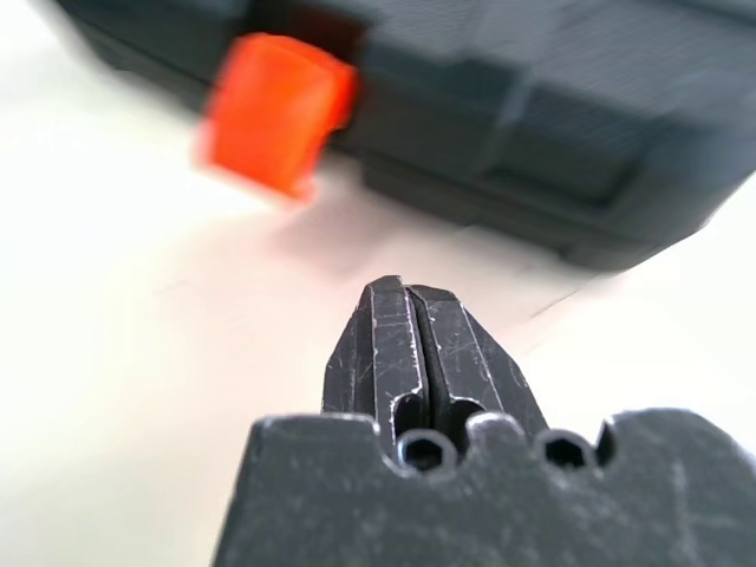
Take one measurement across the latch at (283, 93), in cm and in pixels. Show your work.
Real size ≈ 3.7 cm
Opposite edges: (247, 179), (305, 42)
Size in pixels = √((305 - 247)² + (179 - 42)²) = 149 px
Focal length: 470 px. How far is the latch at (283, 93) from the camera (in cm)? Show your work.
Depth = focal length · real size / size in pixels = 470 · 3.7 / 149 = 11.7 cm
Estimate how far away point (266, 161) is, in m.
0.117
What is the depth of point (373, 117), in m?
0.129
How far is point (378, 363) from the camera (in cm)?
6.8
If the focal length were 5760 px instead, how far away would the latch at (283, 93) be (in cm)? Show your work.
Depth = focal length · real size / size in pixels = 5760 · 3.7 / 149 = 143.0 cm
